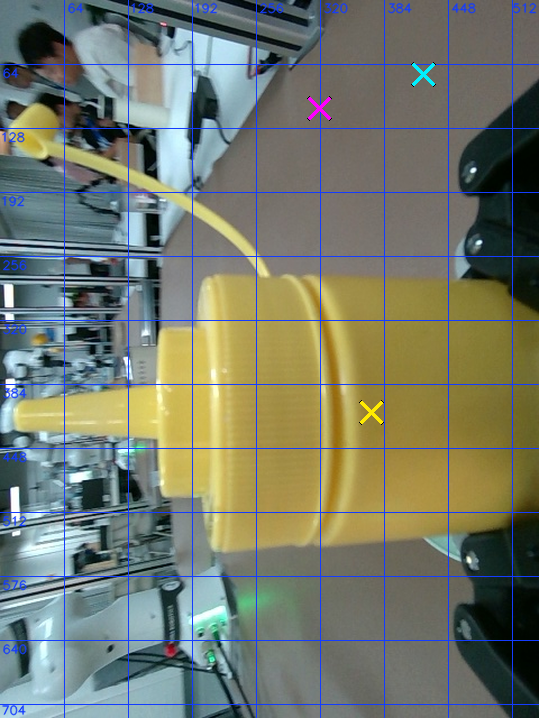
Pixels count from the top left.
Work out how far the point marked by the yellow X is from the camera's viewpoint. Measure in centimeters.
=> 7.2
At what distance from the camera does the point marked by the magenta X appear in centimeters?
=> 53.9
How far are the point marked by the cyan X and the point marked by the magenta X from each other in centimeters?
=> 19.0
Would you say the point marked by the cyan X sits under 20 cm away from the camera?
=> Nope.
